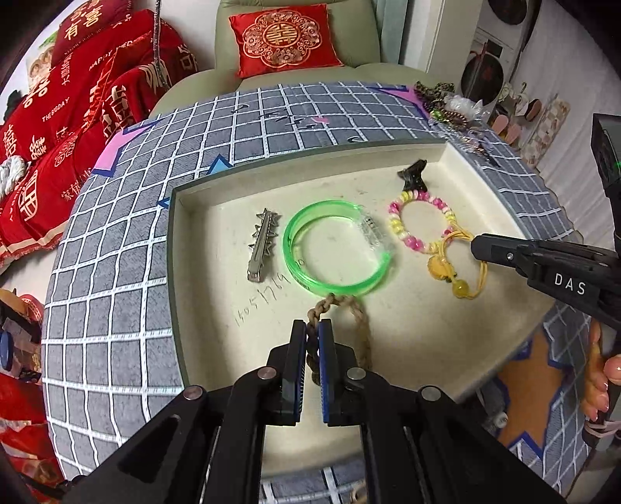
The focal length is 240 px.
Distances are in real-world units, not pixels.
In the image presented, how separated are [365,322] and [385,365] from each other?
0.103 feet

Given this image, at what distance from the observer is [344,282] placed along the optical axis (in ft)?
0.541

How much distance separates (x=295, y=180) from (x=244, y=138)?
11.4 cm

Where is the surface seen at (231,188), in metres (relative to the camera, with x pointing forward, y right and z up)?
(0.188, -0.070, 0.066)

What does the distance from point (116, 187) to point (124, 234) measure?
0.102 m

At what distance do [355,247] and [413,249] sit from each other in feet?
0.157

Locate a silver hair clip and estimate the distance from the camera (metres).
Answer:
(263, 244), 0.168 metres

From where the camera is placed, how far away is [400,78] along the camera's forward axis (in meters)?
0.622

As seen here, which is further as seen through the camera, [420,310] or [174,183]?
[174,183]

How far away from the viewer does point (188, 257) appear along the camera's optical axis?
163 mm

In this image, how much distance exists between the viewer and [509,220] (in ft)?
0.576

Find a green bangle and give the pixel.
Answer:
[330,248]

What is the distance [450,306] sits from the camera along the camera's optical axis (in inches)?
6.21

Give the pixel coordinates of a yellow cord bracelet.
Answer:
(461, 284)

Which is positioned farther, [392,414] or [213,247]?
[213,247]

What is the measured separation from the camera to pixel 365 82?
0.370m

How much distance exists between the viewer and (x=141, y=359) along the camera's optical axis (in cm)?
13.4

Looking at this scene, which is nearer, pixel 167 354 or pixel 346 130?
pixel 167 354

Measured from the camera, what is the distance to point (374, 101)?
12.64 inches

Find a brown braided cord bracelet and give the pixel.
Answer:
(358, 321)

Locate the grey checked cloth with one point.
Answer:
(108,310)

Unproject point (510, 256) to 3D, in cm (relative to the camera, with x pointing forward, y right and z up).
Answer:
(12.8, 14.0, 0.6)

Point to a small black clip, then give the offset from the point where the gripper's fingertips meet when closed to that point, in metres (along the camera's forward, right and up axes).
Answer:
[413,176], offset (0.067, 0.093, 0.117)
